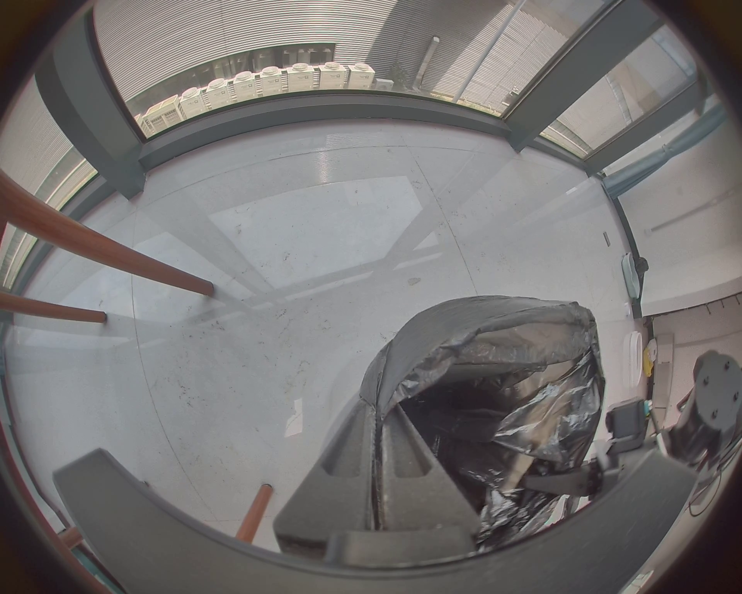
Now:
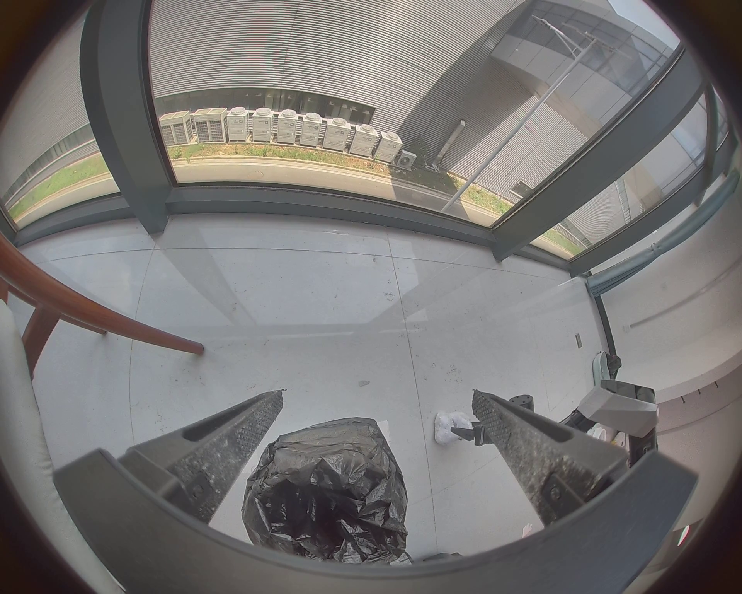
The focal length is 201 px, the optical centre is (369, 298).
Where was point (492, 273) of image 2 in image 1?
[515, 163]
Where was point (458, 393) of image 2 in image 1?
[514, 284]
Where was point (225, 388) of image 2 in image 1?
[249, 325]
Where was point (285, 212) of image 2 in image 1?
[272, 122]
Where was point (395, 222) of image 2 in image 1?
[401, 111]
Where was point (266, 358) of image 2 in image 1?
[291, 275]
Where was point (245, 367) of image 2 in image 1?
[268, 293]
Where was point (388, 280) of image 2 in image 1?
[411, 169]
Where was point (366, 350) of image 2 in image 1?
[408, 243]
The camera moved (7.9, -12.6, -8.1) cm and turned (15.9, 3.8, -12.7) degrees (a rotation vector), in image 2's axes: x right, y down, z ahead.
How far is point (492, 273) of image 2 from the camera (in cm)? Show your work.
In image 1: (515, 163)
Lens distortion: too large to triangulate
Estimated depth ≈ 94.6 cm
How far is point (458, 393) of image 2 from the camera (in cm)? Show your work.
In image 1: (514, 284)
Lens distortion: too large to triangulate
Estimated depth ≈ 61.8 cm
